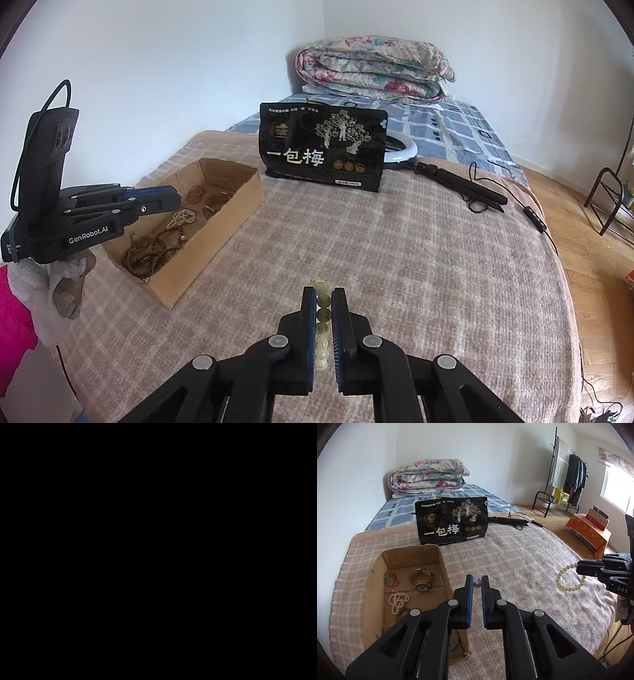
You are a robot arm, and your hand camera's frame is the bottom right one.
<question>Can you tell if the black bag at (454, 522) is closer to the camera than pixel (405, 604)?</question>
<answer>no</answer>
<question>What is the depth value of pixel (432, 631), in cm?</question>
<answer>It's about 5.2 centimeters away.</answer>
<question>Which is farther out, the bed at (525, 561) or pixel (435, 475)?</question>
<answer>Pixel (435, 475) lies farther out.</answer>
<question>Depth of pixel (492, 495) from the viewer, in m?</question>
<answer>Roughly 1.070 meters.</answer>
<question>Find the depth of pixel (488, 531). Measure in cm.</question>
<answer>48.9 centimeters, roughly.</answer>
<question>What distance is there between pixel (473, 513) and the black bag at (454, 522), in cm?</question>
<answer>The distance is about 7.2 centimeters.</answer>
